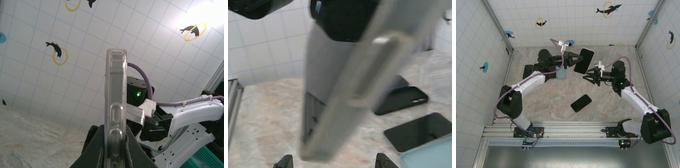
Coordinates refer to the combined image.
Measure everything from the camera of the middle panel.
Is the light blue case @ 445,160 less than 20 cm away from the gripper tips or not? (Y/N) N
